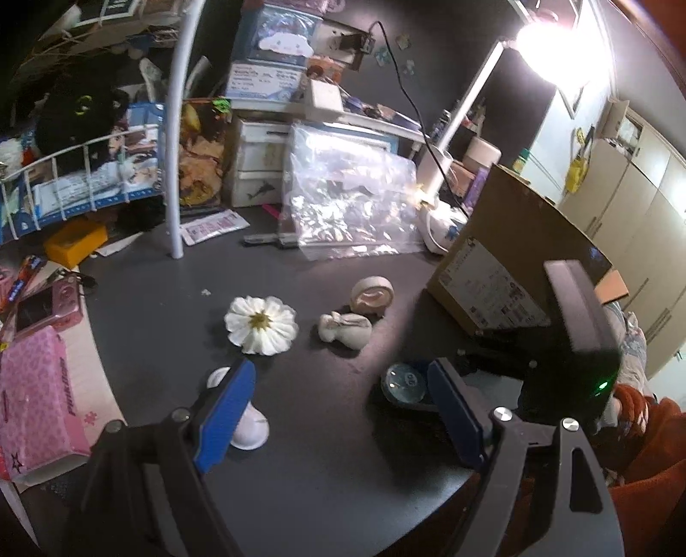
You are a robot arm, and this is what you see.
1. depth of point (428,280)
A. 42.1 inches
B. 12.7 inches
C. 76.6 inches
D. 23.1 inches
B
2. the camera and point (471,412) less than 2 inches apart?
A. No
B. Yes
A
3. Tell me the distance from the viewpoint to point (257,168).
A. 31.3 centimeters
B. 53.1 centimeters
A
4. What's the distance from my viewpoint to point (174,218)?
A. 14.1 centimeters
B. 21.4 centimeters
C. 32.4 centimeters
B
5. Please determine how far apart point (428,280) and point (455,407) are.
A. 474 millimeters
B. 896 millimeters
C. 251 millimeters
C
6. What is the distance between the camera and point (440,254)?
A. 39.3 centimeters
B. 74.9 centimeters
A
